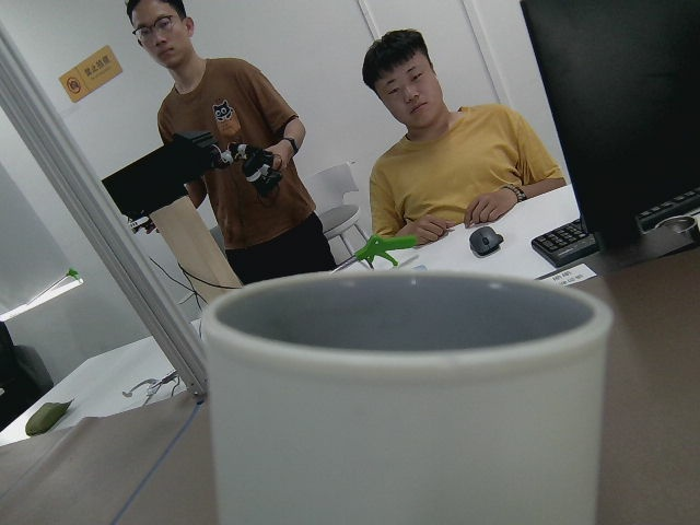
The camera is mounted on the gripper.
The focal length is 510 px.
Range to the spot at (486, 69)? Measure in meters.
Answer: It's 2.341 meters away.
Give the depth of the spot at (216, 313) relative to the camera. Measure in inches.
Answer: That's 4.1 inches.
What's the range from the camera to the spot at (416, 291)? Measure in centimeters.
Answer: I'd estimate 13.2 centimeters.
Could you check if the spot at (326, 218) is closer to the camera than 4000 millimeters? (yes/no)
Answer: Yes
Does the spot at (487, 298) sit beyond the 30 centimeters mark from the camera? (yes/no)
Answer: No
